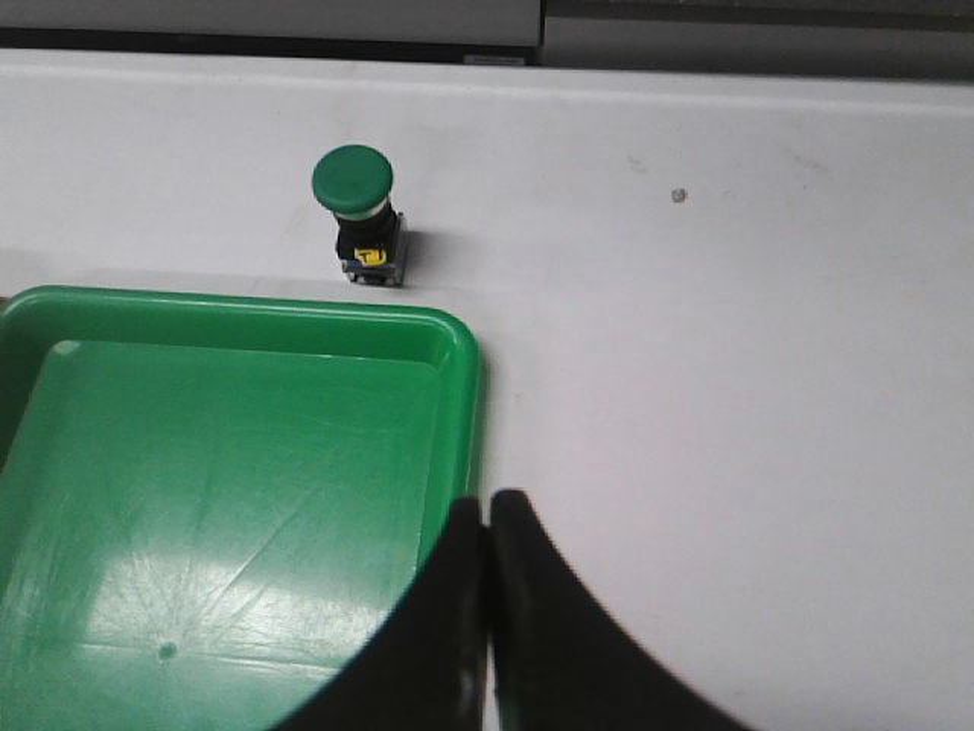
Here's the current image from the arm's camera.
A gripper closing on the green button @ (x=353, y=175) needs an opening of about 3.7cm.
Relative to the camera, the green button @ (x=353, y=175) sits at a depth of 34.9cm.
